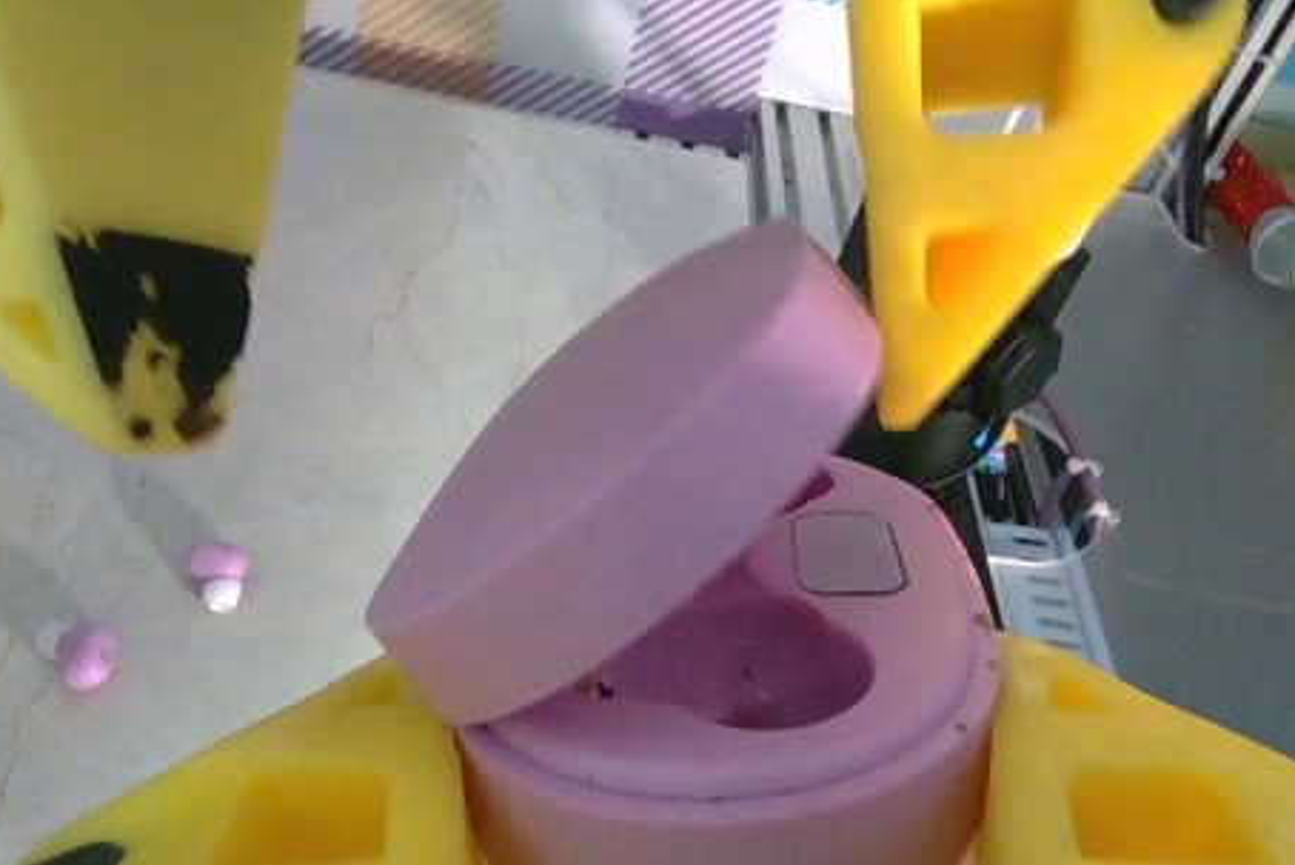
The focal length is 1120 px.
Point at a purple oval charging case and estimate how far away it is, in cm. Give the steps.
Location: (703, 638)
Edge pixels: (465, 762), (943, 520)
Size in the image = √((943 - 465)² + (762 - 520)²) = 536 px
True size ≈ 3.9 cm
Distance from the camera = focal length · true size / size in the image = 1120 · 3.9 / 536 = 8.1 cm
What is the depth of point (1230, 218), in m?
0.762
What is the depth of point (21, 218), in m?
0.090
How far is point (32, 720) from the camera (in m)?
0.343
